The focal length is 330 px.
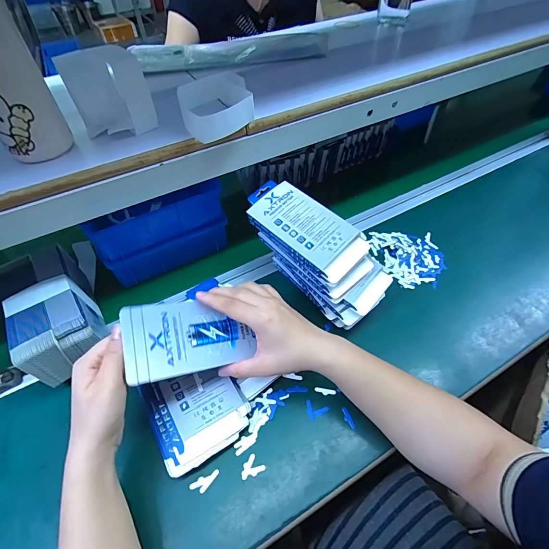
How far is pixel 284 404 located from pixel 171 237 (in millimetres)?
296

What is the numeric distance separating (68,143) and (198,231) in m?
0.214

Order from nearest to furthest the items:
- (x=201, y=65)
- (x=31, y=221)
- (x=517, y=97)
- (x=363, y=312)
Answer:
(x=31, y=221) < (x=363, y=312) < (x=201, y=65) < (x=517, y=97)

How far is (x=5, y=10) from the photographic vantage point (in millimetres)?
274

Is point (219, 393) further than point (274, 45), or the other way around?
point (274, 45)

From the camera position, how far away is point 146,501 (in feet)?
1.172

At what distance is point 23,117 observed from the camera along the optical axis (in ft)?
1.019

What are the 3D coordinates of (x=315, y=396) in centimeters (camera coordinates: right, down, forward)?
(5.2, 15.6, 41.9)

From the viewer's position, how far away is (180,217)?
50.4 cm

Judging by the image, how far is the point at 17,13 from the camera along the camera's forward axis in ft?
2.740

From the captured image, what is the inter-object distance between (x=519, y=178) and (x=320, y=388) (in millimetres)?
644

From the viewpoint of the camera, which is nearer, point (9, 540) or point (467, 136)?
point (9, 540)

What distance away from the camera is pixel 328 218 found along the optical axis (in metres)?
0.437

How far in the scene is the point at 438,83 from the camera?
1.666 feet

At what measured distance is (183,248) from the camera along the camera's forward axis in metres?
0.534

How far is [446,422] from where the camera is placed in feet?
1.095

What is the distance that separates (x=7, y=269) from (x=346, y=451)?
49.3cm

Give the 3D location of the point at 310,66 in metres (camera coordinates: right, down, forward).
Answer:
(0.064, -0.370, 0.586)

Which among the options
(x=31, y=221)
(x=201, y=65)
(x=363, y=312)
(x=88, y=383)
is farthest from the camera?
(x=201, y=65)

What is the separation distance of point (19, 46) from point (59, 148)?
0.294 feet

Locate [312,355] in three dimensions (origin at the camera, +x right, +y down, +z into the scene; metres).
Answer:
(0.040, 0.086, 0.351)

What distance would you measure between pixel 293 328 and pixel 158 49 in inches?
18.70

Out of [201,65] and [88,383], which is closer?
[88,383]
